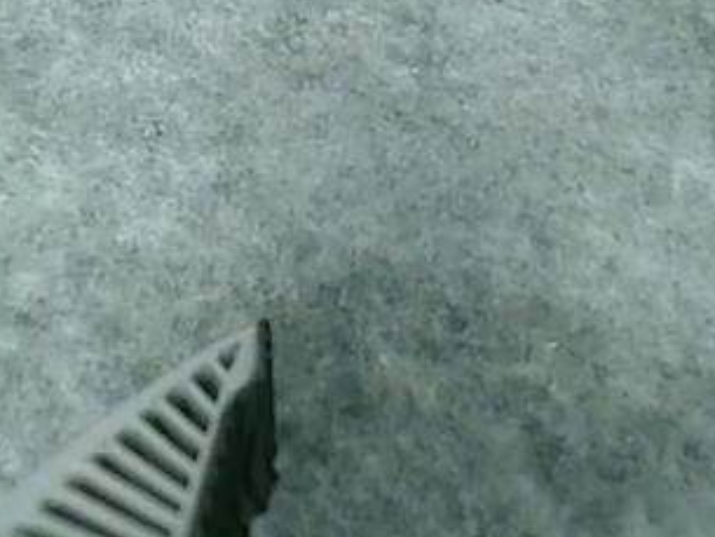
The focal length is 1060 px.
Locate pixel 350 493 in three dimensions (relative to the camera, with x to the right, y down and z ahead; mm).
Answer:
(-1, 35, 168)

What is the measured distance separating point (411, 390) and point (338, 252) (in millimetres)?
26

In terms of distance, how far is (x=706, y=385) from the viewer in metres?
0.19

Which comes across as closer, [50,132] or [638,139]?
[50,132]

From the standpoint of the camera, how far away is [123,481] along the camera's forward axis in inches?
3.93

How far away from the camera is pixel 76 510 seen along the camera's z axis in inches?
3.78

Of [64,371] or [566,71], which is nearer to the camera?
[64,371]

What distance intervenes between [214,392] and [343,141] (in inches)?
3.26

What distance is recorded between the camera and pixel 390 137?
191 millimetres

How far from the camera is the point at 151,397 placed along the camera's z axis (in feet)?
0.36

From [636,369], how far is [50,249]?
0.10m

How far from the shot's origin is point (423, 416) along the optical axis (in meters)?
0.18

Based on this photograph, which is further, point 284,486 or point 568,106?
point 568,106

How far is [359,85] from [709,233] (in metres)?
0.07

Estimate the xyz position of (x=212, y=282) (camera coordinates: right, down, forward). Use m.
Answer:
(-0.024, 0.002, 0.173)

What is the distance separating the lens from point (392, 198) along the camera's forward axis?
7.36 inches

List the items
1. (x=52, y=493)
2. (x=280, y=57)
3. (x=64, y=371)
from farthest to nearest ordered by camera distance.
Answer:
(x=280, y=57)
(x=64, y=371)
(x=52, y=493)

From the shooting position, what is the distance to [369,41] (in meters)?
0.20

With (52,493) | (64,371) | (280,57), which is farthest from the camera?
(280,57)

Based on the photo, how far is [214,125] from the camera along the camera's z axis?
0.18 metres

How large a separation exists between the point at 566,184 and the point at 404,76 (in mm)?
37

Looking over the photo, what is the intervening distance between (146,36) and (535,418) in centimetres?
9.4

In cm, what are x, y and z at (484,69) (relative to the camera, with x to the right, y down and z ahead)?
(2.4, -3.8, 20.1)
